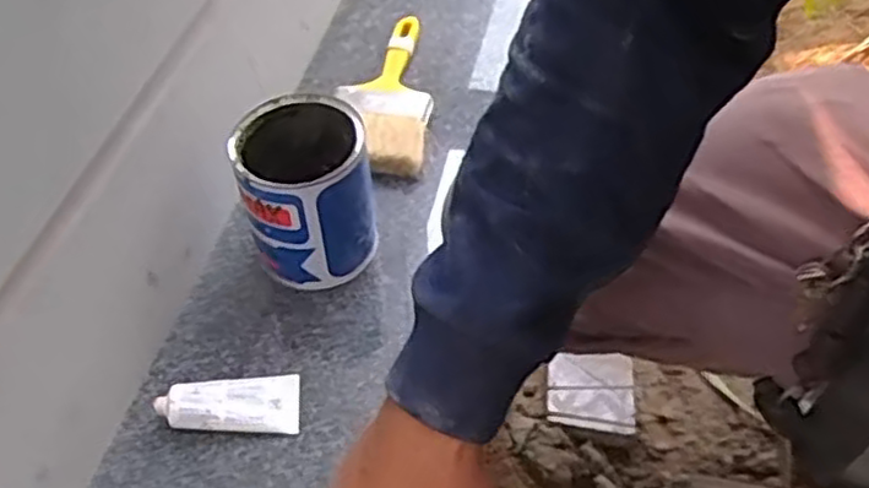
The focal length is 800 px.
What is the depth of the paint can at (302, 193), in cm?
63.2
